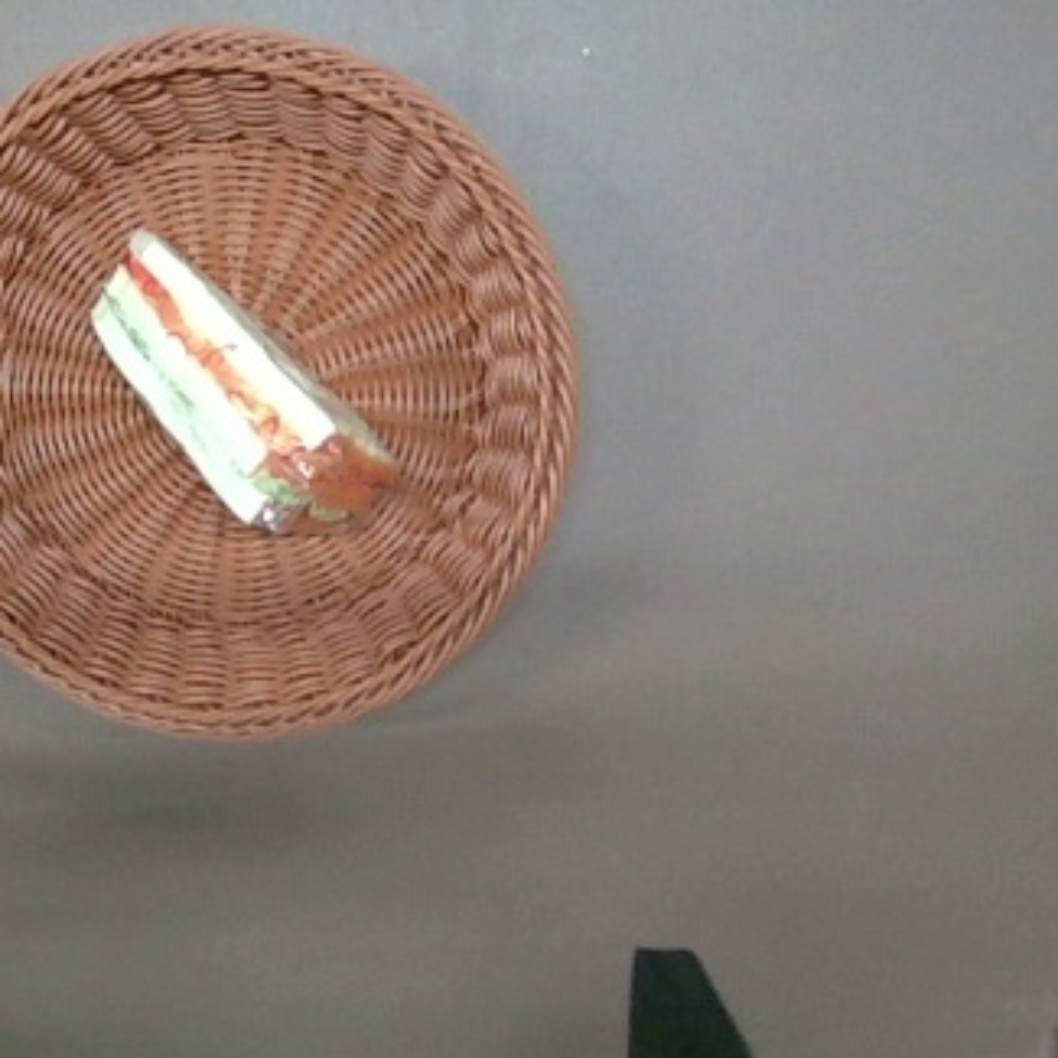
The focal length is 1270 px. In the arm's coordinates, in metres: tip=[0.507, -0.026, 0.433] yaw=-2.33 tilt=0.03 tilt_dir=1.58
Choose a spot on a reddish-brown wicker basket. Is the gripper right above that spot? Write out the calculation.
Reddish-brown wicker basket: at (294, 164)
Spot straight below the gripper: (349, 510)
Error right in the image ~ -0.021 m
Error up in the image ~ 0.151 m
Image right, in the arm's axes = (cos(yaw), sin(yaw)) = (cos(-2.33), sin(-2.33)) = (-0.688, -0.725)
Image up, in the arm's axes = (-sin(yaw), cos(yaw)) = (0.725, -0.688)
Move = error right * image right + error up * image up = -0.021 * (-0.688, -0.725) + 0.151 * (0.725, -0.688) = (0.124, -0.089) m
Goal = tip + move = (0.507, -0.026) + (0.124, -0.089) = (0.631, -0.115) m
Distance to move = sqrt(0.124**2 + (-0.089)**2) = 0.153 m
Lined up (within 0.02 m)? 0.153 >= 0.02, so no
